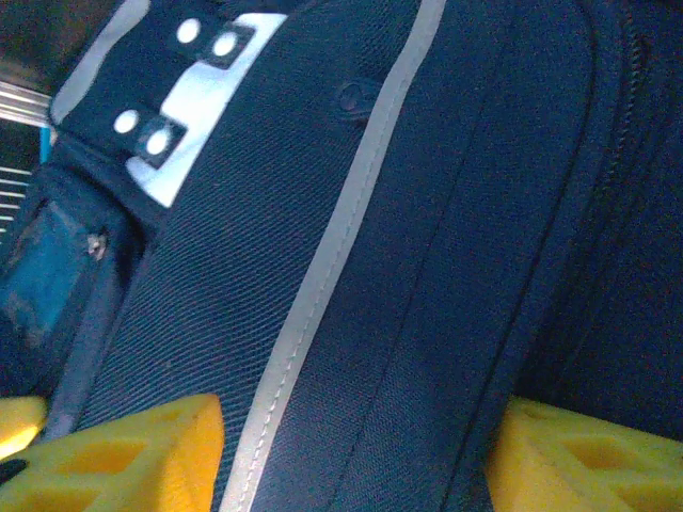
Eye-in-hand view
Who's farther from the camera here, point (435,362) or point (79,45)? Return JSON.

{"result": "point (79,45)"}

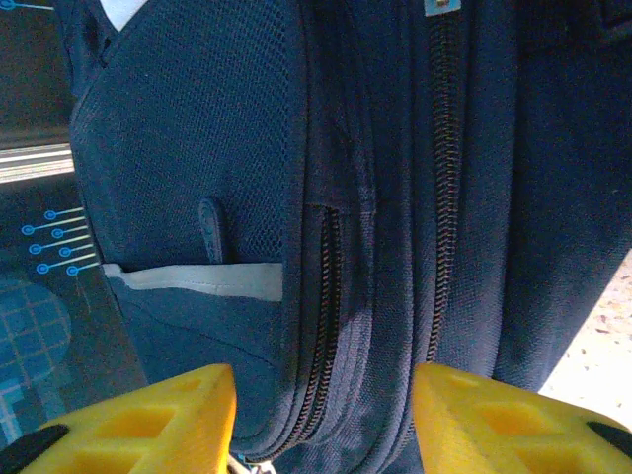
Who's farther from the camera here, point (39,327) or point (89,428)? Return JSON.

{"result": "point (39,327)"}

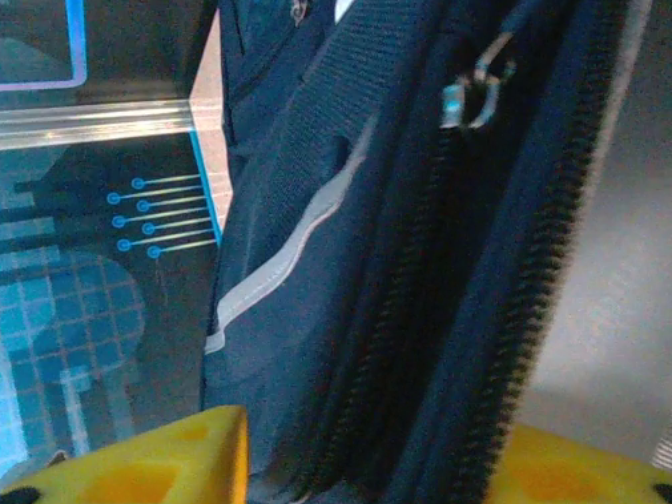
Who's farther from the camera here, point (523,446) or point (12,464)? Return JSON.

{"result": "point (12,464)"}

